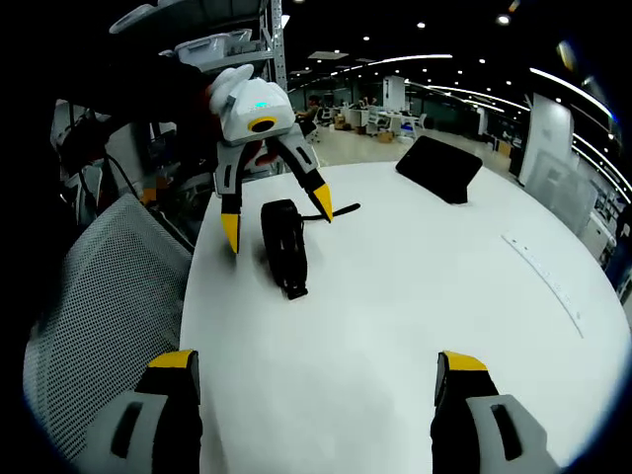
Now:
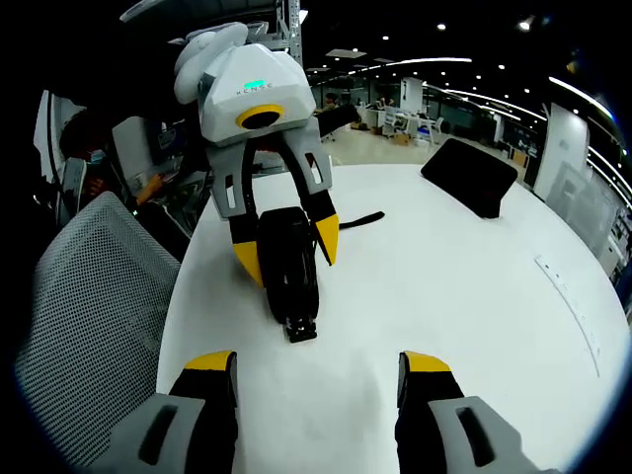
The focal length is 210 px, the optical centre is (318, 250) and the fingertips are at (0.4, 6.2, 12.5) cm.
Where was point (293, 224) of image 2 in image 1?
[285, 209]
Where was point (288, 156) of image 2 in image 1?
[283, 150]
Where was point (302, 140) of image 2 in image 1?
[293, 139]
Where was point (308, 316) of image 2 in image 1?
[301, 279]
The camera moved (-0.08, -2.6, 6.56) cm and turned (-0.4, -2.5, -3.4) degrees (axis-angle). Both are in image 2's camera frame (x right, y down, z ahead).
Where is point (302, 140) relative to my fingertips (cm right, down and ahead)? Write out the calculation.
Same point in image 1: (293, 139)
Lens distortion: small
Corrected for the turn = (293, 139) rotated by (0.4, 2.5, 3.4) degrees = (309, 136)
Disparity in x = 309 − 302 = 7 px, too small to triangulate
Depth by eye ≈ 15.3 cm
Right of the camera ≈ -1.3 cm
Down from the camera ≈ -8.9 cm
Offset = (right, down, depth) − fingertips = (-1.3, -8.9, 15.3) − (0.4, 6.2, 12.5) = (-1.7, -15.1, 2.8) cm
Would the fingertips close on that exact spot? no
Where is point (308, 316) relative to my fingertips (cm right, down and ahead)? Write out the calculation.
Same point in image 1: (301, 279)
Lens distortion: small
Corrected for the turn = (301, 279) rotated by (0.4, 2.5, 3.4) degrees = (309, 277)
Disparity in y = 277 − 316 = -39 px
Pixels from centre = 277 − 250 = 27 px
Depth = (focal length × move down − pixels from centre × move ahead) / disparity = (210 × (-2.6) − 27 × 6.56) / (-39) = (-546 − 177.12) / (-39) = -723.12 / (-39) = 18.5 cm
Right of the camera ≈ -0.9 cm
Down from the camera ≈ 6.0 cm
Offset = (right, down, depth) − fingertips = (-0.9, 6.0, 18.5) − (0.4, 6.2, 12.5) = (-1.3, -0.2, 6.0) cm
Would the fingertips close on that exact spot? no
